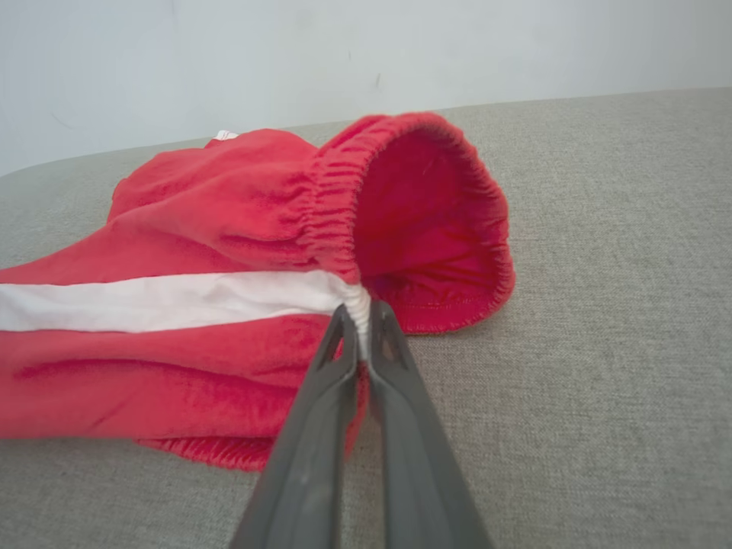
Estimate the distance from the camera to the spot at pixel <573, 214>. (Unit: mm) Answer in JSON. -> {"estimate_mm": 192}
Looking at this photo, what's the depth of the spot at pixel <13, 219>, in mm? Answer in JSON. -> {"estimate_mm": 327}
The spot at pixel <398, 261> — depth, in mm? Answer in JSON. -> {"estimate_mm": 154}
